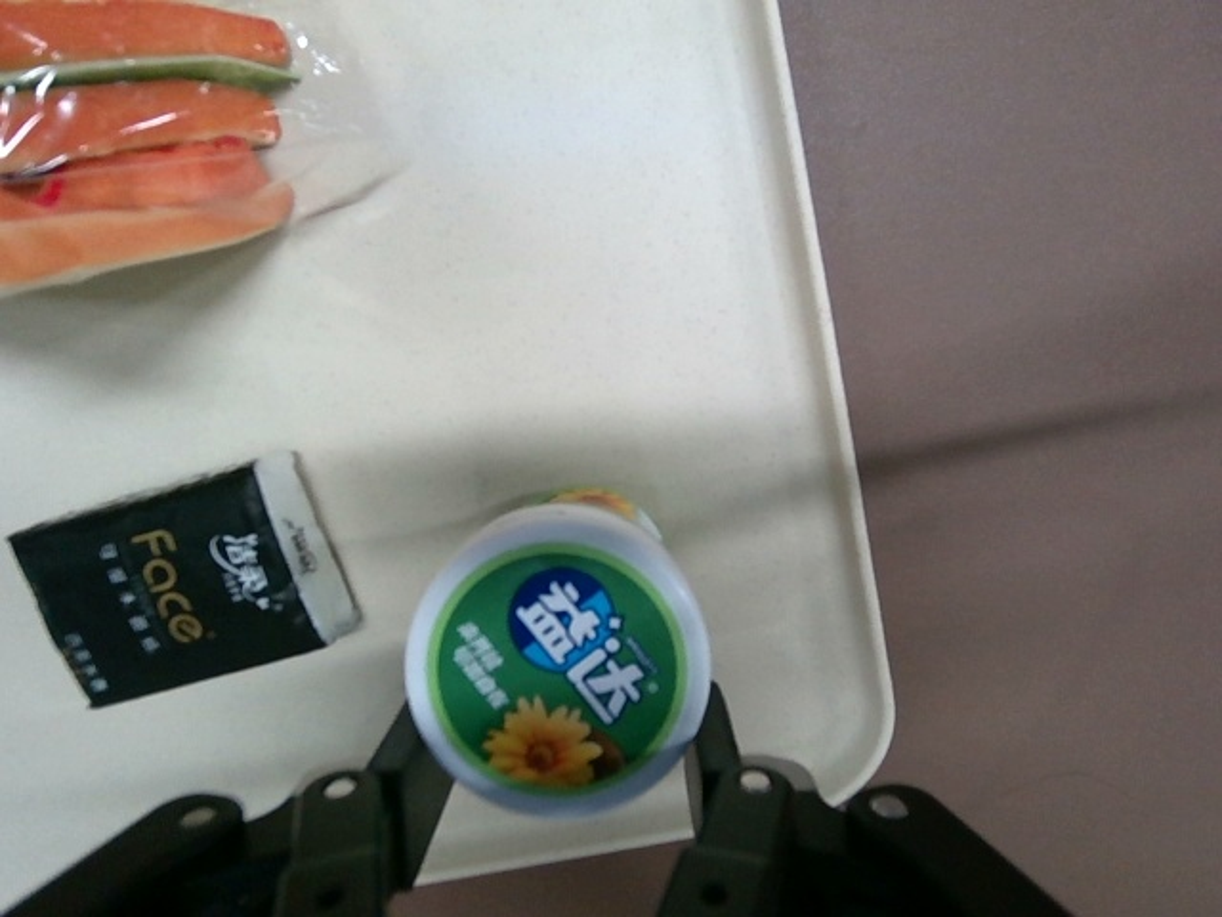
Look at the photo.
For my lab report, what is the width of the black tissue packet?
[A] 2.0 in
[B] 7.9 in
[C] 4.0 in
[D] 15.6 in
[A]
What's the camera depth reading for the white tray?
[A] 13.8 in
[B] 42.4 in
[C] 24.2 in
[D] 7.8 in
[D]
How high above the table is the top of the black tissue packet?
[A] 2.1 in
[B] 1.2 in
[B]
